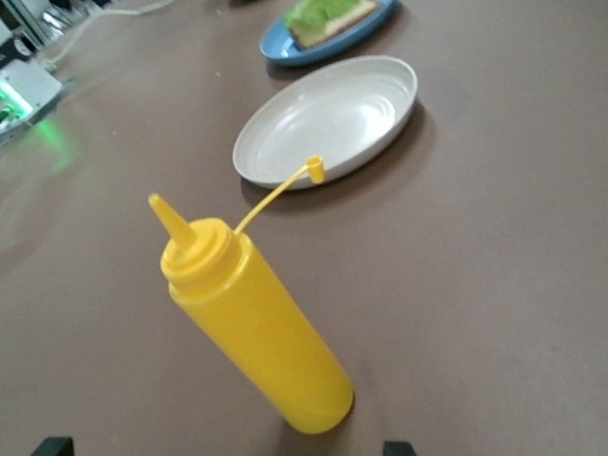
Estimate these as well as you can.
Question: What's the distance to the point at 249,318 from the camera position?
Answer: 26.6 centimetres.

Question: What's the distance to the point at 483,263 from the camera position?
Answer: 37.6 centimetres.

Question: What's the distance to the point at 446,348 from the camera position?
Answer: 34.0 centimetres.

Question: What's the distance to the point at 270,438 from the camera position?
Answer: 34.6 centimetres.

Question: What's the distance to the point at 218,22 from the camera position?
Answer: 105.6 centimetres.

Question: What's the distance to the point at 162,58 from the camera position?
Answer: 104.2 centimetres.

